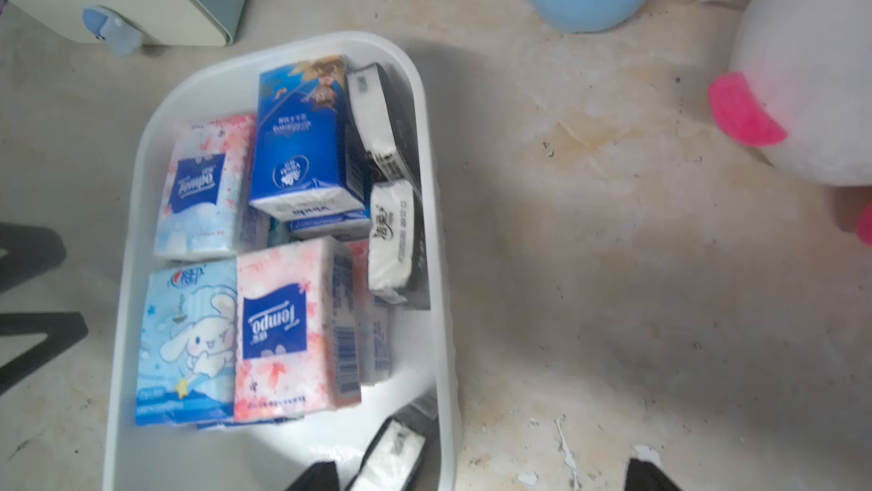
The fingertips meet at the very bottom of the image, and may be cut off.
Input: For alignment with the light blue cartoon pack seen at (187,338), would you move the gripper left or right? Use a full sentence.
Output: For the light blue cartoon pack seen at (187,338), it's left.
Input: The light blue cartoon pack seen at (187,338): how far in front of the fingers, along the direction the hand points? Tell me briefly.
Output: 77 mm from the fingertips.
